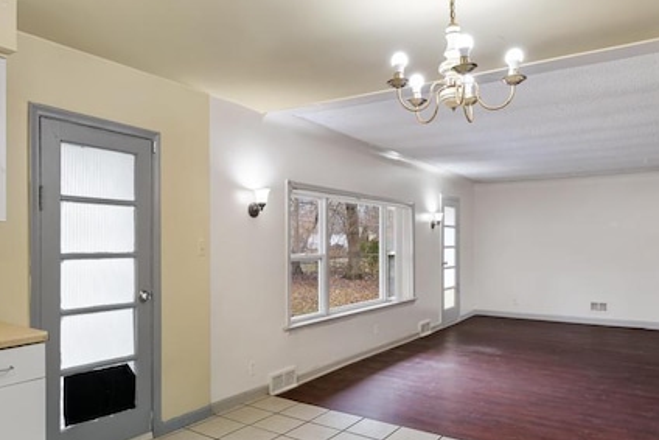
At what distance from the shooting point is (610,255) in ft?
25.3

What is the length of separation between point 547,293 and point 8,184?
7956 millimetres

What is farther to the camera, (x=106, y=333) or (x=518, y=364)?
(x=518, y=364)

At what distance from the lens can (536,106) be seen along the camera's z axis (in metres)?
4.04

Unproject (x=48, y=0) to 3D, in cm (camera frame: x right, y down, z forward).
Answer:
(-129, -100, 231)

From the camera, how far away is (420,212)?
22.3ft

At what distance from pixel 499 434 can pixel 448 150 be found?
3.48m

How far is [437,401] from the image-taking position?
4014 mm

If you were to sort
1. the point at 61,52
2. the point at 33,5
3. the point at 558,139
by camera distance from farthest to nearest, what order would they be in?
1. the point at 558,139
2. the point at 61,52
3. the point at 33,5

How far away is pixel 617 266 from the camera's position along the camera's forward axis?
7.63m

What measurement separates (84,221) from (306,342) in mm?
2442

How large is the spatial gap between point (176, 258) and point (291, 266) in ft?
4.42

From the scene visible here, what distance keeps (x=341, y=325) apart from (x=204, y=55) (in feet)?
10.4

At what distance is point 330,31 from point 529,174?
6104 millimetres

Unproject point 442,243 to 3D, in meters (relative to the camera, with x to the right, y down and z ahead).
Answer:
(1.71, 0.37, 7.40)

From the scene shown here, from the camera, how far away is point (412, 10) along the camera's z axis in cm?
236

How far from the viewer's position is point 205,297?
3.62 metres

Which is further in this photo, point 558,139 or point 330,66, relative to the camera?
point 558,139

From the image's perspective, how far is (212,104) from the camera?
3760 mm

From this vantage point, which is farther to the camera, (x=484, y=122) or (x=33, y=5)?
(x=484, y=122)

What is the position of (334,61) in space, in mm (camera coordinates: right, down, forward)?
(33, -951, 3004)

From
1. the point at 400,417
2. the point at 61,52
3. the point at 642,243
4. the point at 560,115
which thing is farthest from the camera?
the point at 642,243

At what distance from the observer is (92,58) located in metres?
2.97
